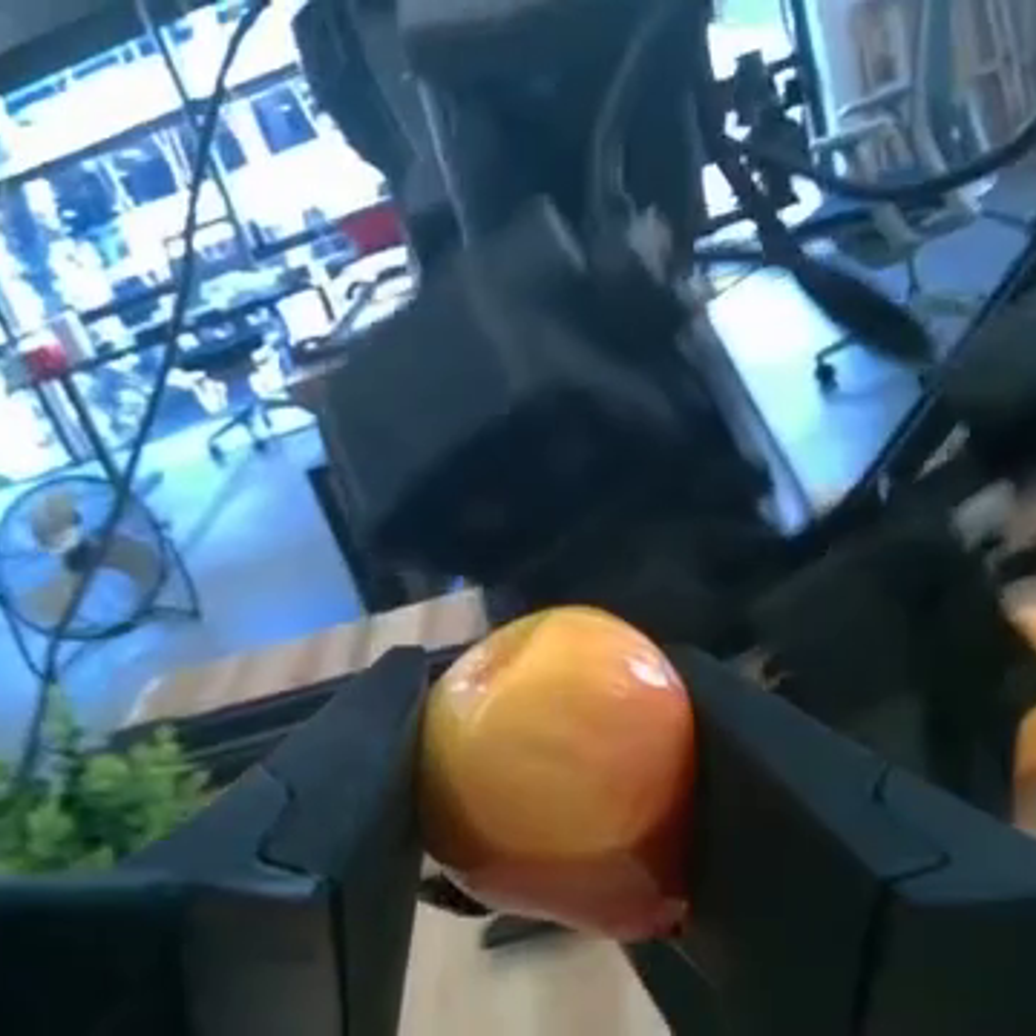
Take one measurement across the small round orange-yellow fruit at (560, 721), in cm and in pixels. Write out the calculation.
Real size ~ 3.0 cm
Endpoints: (548, 920), (568, 607)
Size in the image = sqrt((568 - 548)**2 + (920 - 607)**2) = 314 px
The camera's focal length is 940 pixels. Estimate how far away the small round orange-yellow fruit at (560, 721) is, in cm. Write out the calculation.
Depth = focal length * real size / size in the image = 940 * 3.0 / 314 = 9.0 cm
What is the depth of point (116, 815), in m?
0.435
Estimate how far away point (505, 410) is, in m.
0.141
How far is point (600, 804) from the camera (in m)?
0.084
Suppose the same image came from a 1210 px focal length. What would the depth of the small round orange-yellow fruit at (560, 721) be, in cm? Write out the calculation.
Depth = focal length * real size / size in the image = 1210 * 3.0 / 314 = 11.6 cm
